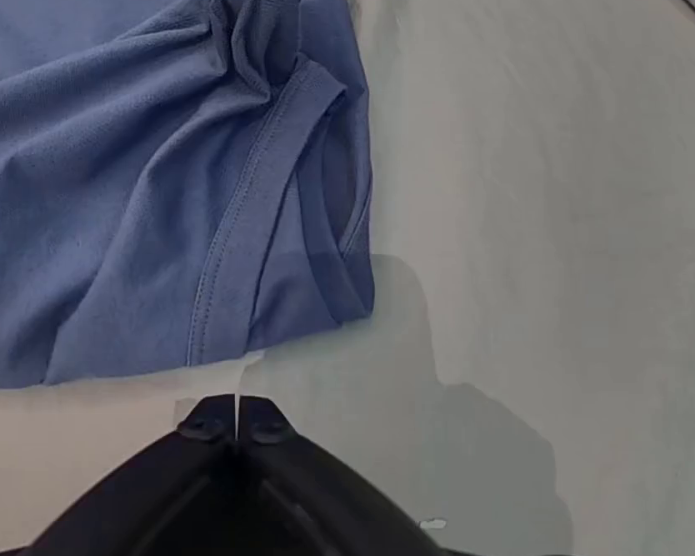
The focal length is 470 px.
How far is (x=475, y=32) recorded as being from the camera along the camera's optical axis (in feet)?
0.67

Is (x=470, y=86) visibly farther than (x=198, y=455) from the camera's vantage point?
Yes

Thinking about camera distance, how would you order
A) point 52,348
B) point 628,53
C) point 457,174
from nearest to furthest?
point 52,348 < point 457,174 < point 628,53

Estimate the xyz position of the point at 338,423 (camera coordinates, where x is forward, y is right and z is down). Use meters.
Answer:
(0.150, -0.001, 0.047)

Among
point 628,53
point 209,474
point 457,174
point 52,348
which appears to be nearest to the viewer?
point 209,474

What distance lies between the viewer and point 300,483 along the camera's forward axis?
0.261 feet

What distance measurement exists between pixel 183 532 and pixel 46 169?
148 millimetres

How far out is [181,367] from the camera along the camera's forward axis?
0.15m

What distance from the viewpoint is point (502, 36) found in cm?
20.5

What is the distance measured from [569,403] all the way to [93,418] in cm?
16.4

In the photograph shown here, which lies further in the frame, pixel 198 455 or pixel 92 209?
pixel 92 209

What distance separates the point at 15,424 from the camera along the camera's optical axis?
13.8 centimetres

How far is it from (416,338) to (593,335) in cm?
6.9

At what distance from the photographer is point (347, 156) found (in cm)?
17.2

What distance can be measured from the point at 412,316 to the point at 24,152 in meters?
0.16

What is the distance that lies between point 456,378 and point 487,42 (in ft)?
0.50

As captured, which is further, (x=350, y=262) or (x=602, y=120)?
(x=602, y=120)

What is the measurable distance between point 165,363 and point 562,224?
0.510 ft

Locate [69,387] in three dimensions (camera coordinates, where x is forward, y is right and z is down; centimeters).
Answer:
(14.5, -9.5, 4.2)

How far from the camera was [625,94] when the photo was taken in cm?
20.1

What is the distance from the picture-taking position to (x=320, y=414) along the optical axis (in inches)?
5.93

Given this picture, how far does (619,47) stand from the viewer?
212mm

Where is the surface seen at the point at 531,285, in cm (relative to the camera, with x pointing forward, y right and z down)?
(16.9, 6.8, 0.4)
